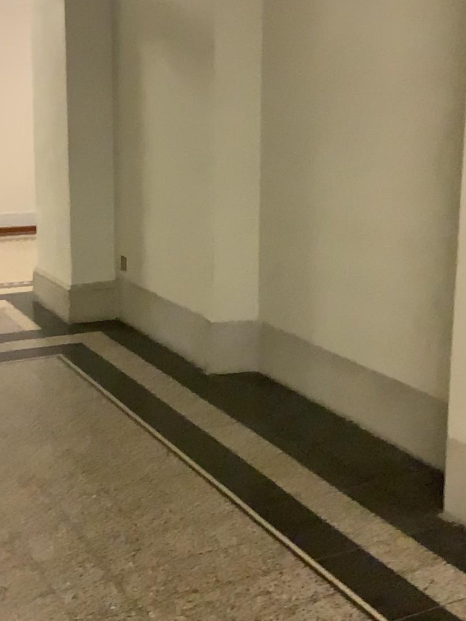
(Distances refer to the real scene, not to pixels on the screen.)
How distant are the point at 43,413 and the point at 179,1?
2.25 m

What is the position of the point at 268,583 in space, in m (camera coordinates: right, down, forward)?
(0.11, 0.87, 2.97)

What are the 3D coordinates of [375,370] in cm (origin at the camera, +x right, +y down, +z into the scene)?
(65, 27, 418)

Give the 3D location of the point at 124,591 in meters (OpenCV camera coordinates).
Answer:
(-0.34, 0.88, 2.90)

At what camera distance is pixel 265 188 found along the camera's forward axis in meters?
4.84

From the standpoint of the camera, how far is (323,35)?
4214 mm

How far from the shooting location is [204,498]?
3559 millimetres

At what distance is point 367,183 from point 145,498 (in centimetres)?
169

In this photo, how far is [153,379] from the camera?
4924 mm

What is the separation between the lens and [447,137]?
11.9ft

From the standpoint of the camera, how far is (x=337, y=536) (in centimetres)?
328

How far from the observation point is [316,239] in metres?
4.49

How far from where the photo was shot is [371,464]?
391 centimetres

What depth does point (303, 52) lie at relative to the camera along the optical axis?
439cm

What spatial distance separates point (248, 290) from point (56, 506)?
1910mm
